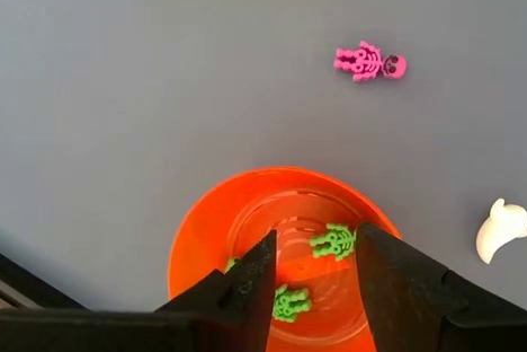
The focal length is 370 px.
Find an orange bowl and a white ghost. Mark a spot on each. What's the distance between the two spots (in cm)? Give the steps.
Orange bowl: at (197, 247), depth ≈ 18.9 cm
White ghost: at (501, 228), depth ≈ 17.0 cm
Difference in the image plane ≈ 14.7 cm
Depth difference = 18.9 - 17.0 = 1.9 cm
Straight-line distance = √(difference in the image plane² + depth difference²) = √(14.7² + 1.9²) = 14.8 cm
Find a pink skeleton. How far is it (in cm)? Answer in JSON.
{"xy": [368, 63], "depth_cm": 17.8}
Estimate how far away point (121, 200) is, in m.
0.23
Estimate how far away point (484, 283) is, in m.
0.18
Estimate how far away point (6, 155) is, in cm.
25.7
